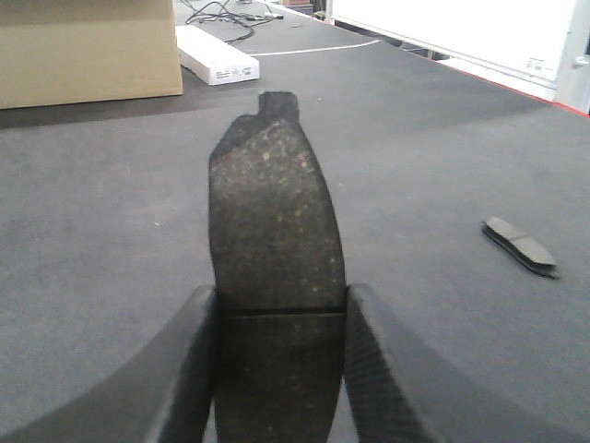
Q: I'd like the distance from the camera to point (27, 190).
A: Maybe 68.0 centimetres.
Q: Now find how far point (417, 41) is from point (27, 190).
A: About 125.5 centimetres.
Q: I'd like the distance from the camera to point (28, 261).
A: I'd say 53.4 centimetres.
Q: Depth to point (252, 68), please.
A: Roughly 118.5 centimetres.
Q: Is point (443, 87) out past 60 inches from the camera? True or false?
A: False.
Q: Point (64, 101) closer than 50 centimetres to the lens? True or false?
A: False.
